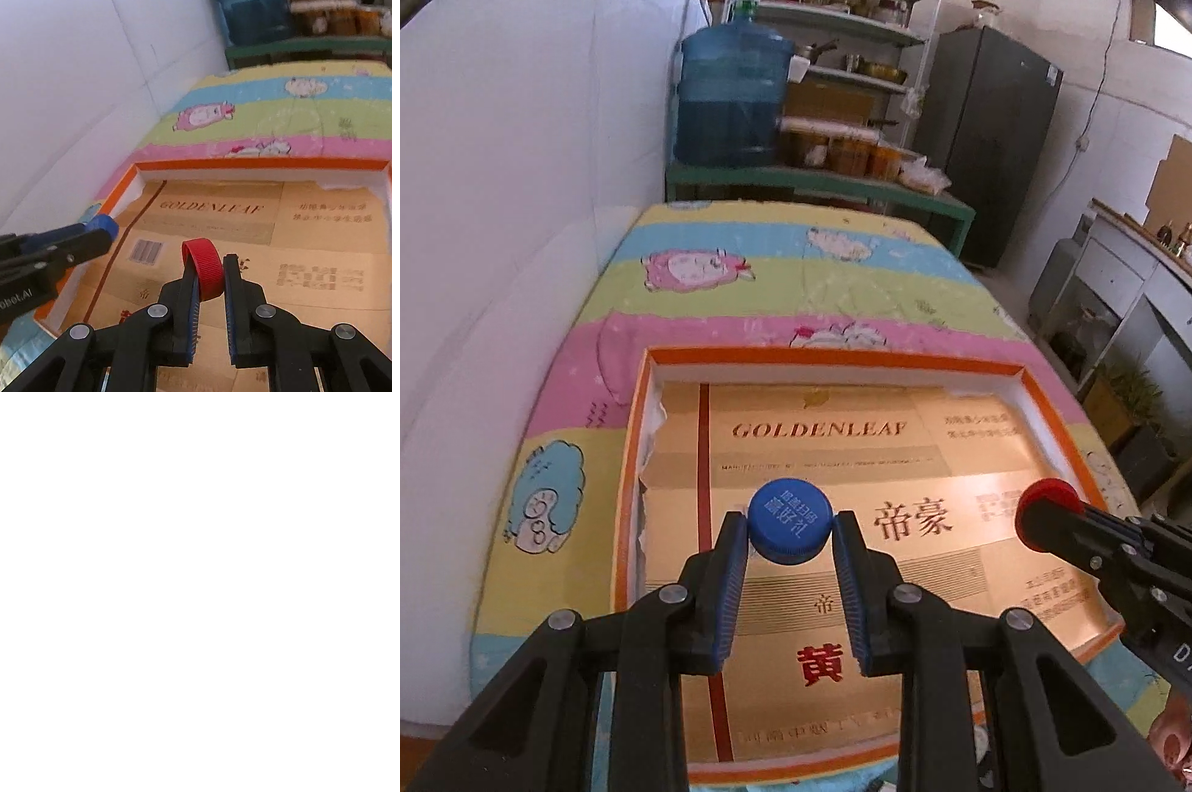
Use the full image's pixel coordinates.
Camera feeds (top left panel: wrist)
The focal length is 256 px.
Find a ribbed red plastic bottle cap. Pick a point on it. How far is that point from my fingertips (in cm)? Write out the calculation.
Where the fingertips would meet: pixel (215, 265), depth: about 12.9 cm
Ribbed red plastic bottle cap: pixel (205, 267), depth: about 10.1 cm
Ahead = object depth - fingertip depth = 10.1 - 12.9 = -2.8 cm
Right of the fingertips: about -0.4 cm
Down from the fingertips: about -0.7 cm
Distance = sqrt(ahead^2 + right^2 + down^2) = sqrt((-2.8)^2 + (-0.4)^2 + (-0.7)^2) = 2.9 cm
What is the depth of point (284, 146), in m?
0.31
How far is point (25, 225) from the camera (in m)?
0.26
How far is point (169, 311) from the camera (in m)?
0.07
